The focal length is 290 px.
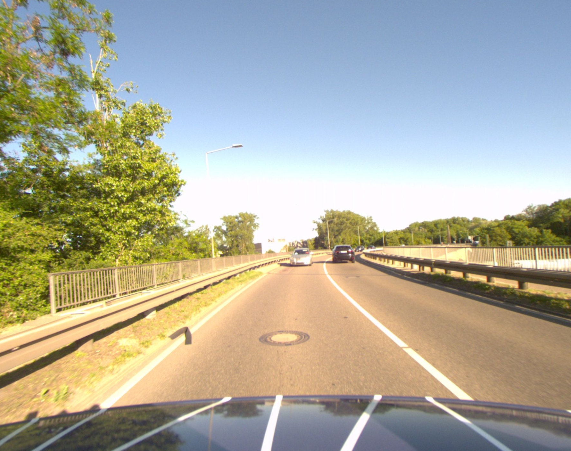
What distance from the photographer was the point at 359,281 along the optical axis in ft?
42.6

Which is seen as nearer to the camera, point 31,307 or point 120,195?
point 31,307

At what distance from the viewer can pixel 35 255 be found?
795 cm

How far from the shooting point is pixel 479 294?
850 centimetres

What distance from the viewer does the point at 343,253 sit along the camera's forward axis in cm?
2392

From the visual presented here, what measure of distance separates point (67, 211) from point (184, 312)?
32.8 feet

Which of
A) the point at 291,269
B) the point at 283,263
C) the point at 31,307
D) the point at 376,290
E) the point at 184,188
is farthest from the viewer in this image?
the point at 283,263

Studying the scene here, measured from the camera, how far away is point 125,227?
10.2 meters

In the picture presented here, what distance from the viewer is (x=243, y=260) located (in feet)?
87.1

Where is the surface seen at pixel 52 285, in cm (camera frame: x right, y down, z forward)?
(-675, 174, 819)

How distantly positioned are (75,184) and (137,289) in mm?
7167

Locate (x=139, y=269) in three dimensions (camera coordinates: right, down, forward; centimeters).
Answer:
(-547, 166, 1070)

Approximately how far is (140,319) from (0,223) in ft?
16.0

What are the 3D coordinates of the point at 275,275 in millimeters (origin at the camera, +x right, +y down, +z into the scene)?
(-649, 3074, 17610)

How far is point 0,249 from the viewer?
6685 millimetres

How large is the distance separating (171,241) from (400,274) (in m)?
16.9

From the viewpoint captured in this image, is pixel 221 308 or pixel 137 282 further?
pixel 137 282

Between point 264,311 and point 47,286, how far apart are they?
5.92 metres

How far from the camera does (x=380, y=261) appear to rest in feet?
76.0

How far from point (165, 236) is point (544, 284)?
2165 cm

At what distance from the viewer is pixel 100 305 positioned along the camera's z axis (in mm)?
9035

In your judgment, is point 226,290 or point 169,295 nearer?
point 169,295

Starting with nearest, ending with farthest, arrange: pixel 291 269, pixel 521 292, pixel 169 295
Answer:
pixel 169 295 < pixel 521 292 < pixel 291 269
